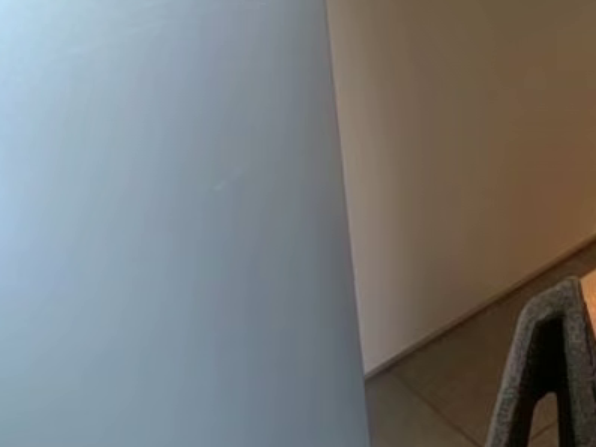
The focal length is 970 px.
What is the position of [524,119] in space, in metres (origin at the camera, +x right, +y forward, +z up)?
(0.266, 1.135, 0.125)

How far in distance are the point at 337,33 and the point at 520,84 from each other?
28.0cm

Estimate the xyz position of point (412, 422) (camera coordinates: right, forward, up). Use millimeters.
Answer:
(145, 1232, -256)

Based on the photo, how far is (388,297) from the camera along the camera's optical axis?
1.151m

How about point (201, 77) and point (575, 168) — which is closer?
point (201, 77)

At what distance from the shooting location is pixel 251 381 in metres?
0.968

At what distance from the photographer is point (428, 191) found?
109.9cm

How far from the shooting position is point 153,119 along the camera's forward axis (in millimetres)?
777

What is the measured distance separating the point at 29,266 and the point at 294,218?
233 mm

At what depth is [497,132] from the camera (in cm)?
111.9

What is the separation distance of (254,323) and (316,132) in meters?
0.193

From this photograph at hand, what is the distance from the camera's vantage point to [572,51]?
1126mm

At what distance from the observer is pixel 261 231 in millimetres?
887

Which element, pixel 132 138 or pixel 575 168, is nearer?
pixel 132 138

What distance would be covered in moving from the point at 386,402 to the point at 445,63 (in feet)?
1.535

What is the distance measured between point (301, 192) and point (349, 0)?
0.593 feet

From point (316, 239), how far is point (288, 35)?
202 mm

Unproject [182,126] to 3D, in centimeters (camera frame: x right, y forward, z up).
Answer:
(-8.4, 79.5, 7.2)

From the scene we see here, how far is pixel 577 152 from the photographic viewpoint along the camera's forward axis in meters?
1.224

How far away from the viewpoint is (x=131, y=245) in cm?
81.7
